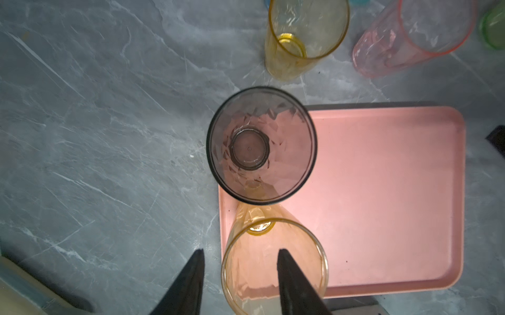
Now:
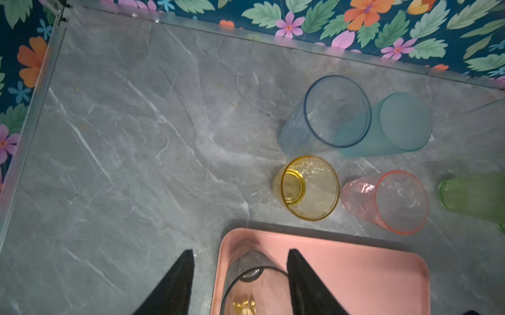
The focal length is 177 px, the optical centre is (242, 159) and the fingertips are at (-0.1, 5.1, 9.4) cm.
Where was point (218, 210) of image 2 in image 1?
[208, 103]
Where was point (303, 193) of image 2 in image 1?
[304, 61]
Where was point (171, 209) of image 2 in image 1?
[153, 112]
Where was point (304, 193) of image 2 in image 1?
[305, 61]
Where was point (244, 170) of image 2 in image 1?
[229, 50]
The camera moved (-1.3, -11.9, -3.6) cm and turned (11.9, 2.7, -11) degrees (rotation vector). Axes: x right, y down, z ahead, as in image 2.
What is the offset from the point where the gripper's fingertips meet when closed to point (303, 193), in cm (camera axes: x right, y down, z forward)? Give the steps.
Same point in image 1: (304, 61)
Lens distortion: small, but non-square pixels can throw off triangulation
Estimated depth ≈ 32.4 cm
Right of the camera ≈ 11.1 cm
Down from the camera ≈ 5.8 cm
From the fingertips = (right, down, depth) - fingertips = (11.1, 5.8, 32.4) - (-0.1, 5.1, 9.4) = (11.2, 0.7, 23.0) cm
If I closed now, would that point be between the fingertips? no
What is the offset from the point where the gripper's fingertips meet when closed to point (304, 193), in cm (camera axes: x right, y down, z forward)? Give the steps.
Same point in image 1: (305, 61)
Lens distortion: small, but non-square pixels can throw off triangulation
Estimated depth ≈ 32.4 cm
Right of the camera ≈ 11.3 cm
Down from the camera ≈ 5.9 cm
From the fingertips = (right, down, depth) - fingertips = (11.3, 5.9, 32.4) - (-0.1, 5.1, 9.4) = (11.4, 0.8, 23.0) cm
If I closed now, would that point be between the fingertips? no
